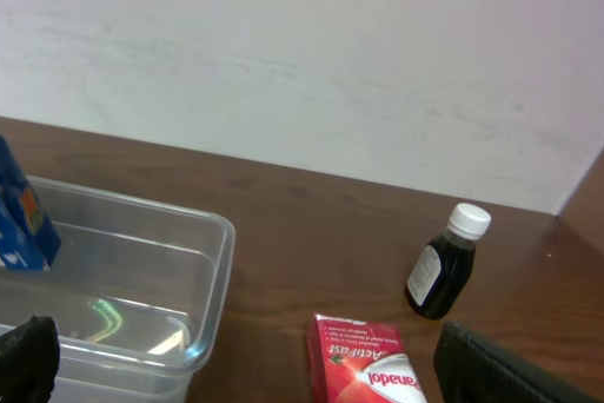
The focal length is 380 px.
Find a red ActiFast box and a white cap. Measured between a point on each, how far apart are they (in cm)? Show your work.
Red ActiFast box: pixel (365, 387), depth ≈ 24.7 cm
White cap: pixel (470, 218), depth ≈ 32.6 cm
Difference across the image ≈ 15.8 cm
Depth difference = 32.6 − 24.7 = 7.9 cm
Total distance = √(difference across the image² + depth difference²) = √(15.8² + 7.9²) = 17.7 cm
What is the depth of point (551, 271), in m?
0.48
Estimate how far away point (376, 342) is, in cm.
28.0
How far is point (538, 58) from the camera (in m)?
0.53
